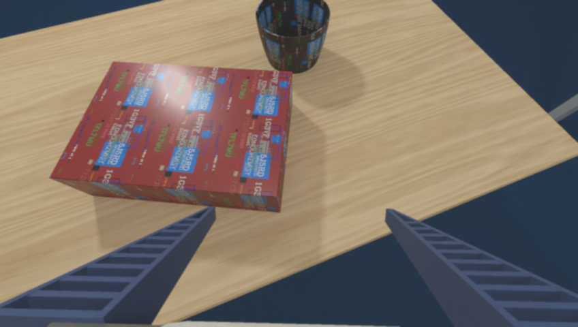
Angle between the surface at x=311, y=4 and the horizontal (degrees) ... 86
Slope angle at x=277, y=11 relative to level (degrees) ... 84
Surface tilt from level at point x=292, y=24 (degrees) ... 80
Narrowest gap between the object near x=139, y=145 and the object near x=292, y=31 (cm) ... 4.7
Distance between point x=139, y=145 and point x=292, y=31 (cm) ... 29.7
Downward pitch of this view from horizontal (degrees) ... 65
